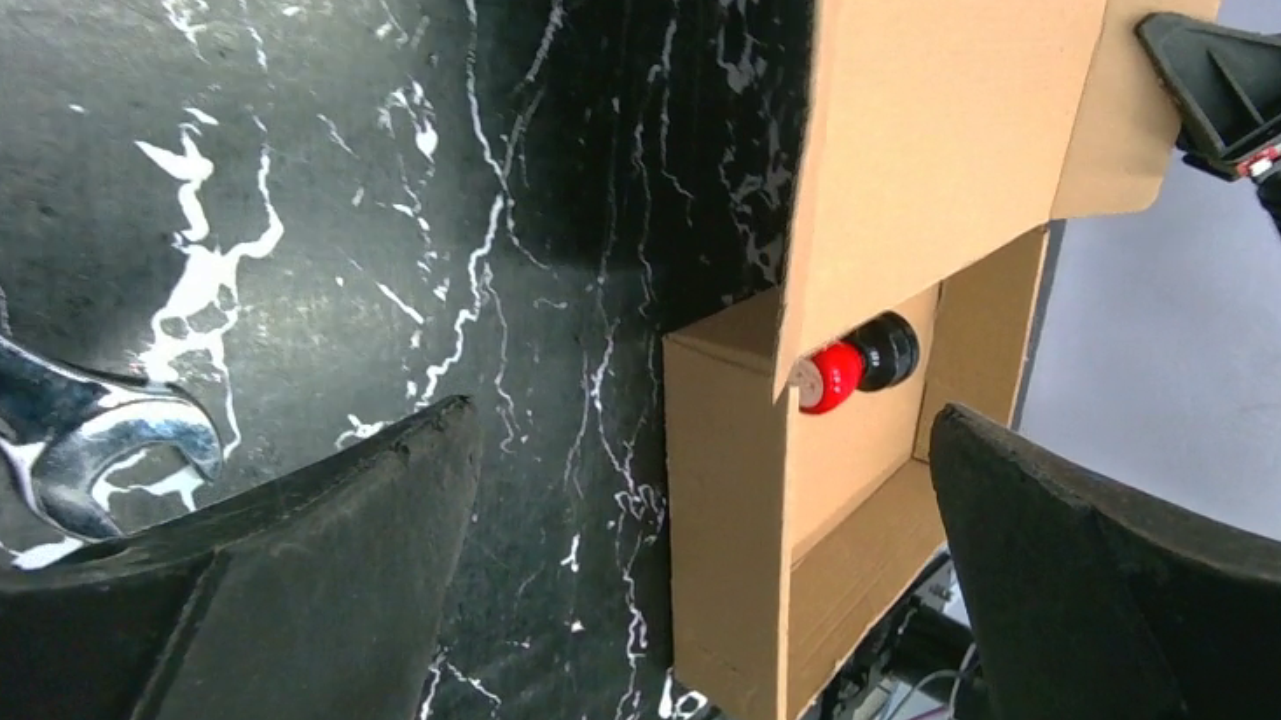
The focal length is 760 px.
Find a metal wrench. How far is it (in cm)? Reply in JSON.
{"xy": [84, 437], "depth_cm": 15.4}
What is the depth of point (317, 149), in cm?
17.9
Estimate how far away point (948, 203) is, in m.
0.305
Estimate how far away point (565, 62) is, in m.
0.228
